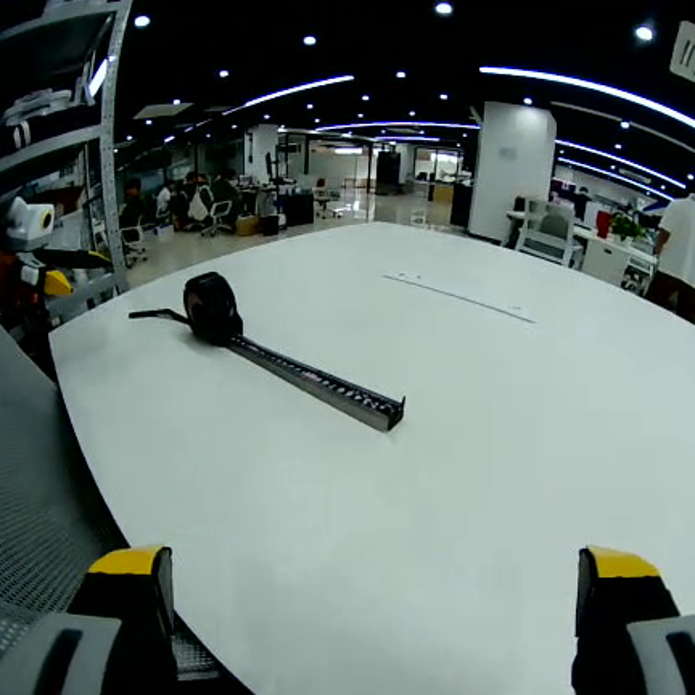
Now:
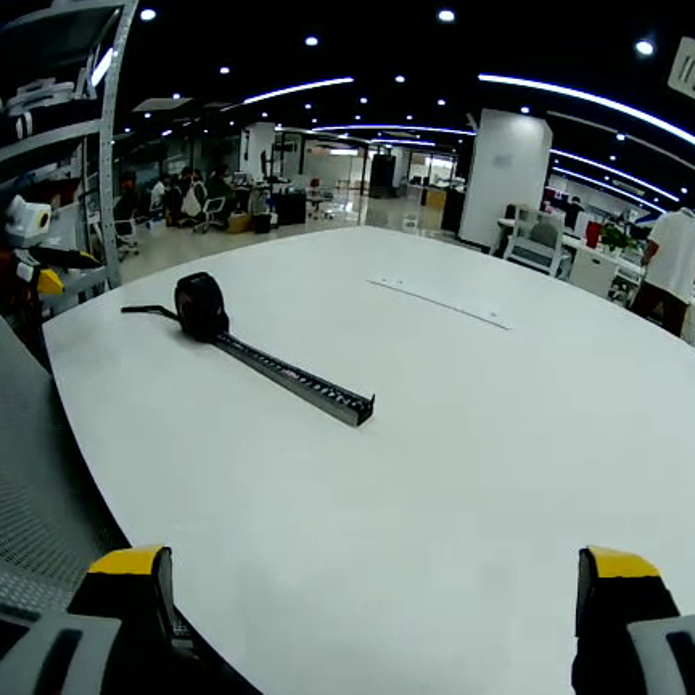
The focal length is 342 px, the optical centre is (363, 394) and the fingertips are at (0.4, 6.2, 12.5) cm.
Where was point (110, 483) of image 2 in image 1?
[115, 497]
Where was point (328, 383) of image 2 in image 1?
[354, 386]
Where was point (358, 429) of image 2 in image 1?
[387, 433]
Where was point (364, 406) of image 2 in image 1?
[394, 409]
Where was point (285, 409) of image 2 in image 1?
[306, 414]
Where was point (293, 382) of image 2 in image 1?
[315, 385]
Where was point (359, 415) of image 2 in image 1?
[389, 419]
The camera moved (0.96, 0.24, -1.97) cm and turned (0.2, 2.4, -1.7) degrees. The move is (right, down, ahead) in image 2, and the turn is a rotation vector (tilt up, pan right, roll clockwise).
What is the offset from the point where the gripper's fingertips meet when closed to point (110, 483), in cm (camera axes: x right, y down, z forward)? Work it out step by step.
In image 1: (115, 497)
Lens distortion: too large to triangulate
Estimated depth ≈ 23.6 cm
Right of the camera ≈ -22.7 cm
Down from the camera ≈ 8.0 cm
Offset = (right, down, depth) - fingertips = (-22.7, 8.0, 23.6) - (0.4, 6.2, 12.5) = (-23.1, 1.8, 11.1) cm
Between the fingers? no
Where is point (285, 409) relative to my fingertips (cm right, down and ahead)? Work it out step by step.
In image 1: (306, 414)
Lens distortion: small
Without the rotation = (306, 414) rotated by (-0.2, -2.4, 1.7) degrees = (291, 413)
Parallax in x = 291 - 285 = 6 px, too small to triangulate
Estimated depth ≈ 34.2 cm
Right of the camera ≈ -8.0 cm
Down from the camera ≈ 1.6 cm
Offset = (right, down, depth) - fingertips = (-8.0, 1.6, 34.2) - (0.4, 6.2, 12.5) = (-8.4, -4.6, 21.7) cm
Between the fingers? no
